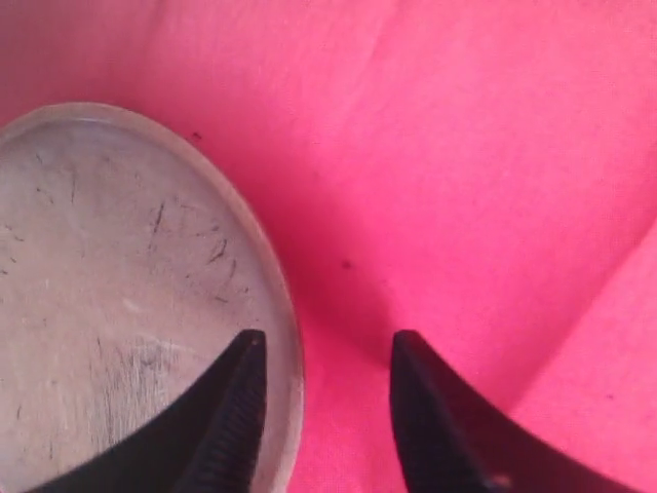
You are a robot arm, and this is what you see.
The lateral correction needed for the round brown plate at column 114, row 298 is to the left.
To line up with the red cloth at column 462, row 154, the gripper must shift right.
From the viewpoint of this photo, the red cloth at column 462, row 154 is 121 mm away.
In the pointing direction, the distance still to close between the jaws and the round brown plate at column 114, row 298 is 42 mm.
